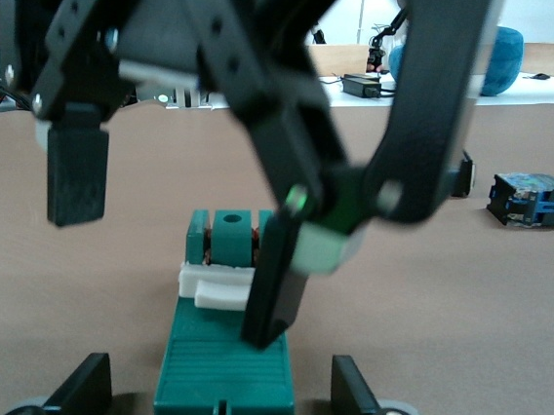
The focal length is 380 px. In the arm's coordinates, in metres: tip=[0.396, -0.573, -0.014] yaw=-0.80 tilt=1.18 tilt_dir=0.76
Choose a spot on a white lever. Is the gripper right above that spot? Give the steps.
White lever: at (215, 285)
Spot straight below the gripper: (221, 375)
Offset right in the image ~ 0.000 m
Offset up in the image ~ -0.004 m
Image right, in the arm's axes = (cos(yaw), sin(yaw)) = (cos(-0.80), sin(-0.80)) = (0.697, -0.717)
Image up, in the arm's axes = (-sin(yaw), cos(yaw)) = (0.717, 0.697)
Move = offset right * image right + offset up * image up = 0.000 * (0.697, -0.717) + (-0.004) * (0.717, 0.697) = (-0.003, -0.003) m
Target = tip + move = (0.396, -0.573) + (-0.003, -0.003) = (0.393, -0.576) m
Length of the move = sqrt((-0.003)**2 + (-0.003)**2) = 0.004 m
Lined up (within 0.02 m)? 0.004 < 0.02, so yes
